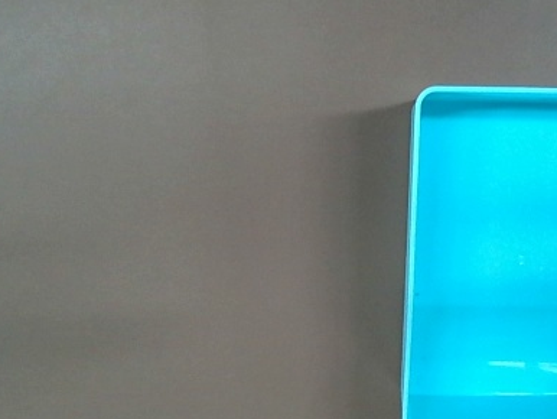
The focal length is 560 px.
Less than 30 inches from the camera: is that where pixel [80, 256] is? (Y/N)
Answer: Y
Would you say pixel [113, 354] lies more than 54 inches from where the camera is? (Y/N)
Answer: N
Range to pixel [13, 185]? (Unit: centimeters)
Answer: 55.8
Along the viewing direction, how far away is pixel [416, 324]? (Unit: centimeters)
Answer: 54.0
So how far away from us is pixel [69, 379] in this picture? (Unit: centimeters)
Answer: 59.6
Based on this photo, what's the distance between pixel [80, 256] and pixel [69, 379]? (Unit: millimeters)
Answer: 135
